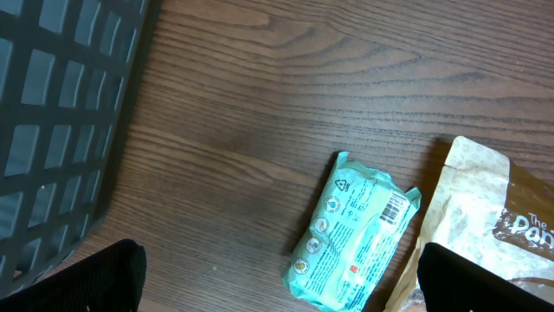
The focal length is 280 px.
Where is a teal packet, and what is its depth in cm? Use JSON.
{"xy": [343, 252], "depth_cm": 22.8}
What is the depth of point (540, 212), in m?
0.194
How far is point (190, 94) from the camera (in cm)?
25.1
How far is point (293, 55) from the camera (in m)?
0.243
